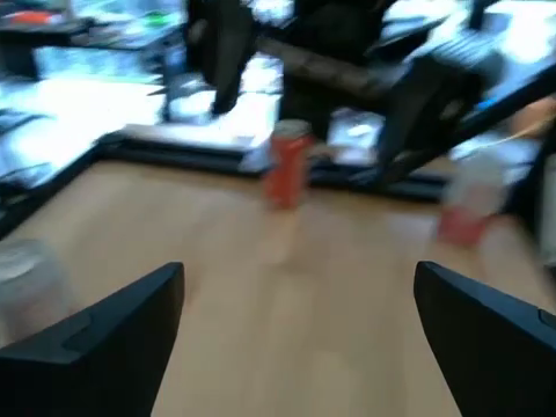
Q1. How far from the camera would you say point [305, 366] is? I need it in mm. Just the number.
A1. 366

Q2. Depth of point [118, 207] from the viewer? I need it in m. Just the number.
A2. 0.561

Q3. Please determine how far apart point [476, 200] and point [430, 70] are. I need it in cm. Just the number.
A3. 33.1

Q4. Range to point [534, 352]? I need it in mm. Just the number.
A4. 65

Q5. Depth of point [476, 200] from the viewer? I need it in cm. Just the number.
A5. 47.9

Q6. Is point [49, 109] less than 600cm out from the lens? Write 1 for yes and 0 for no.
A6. 1

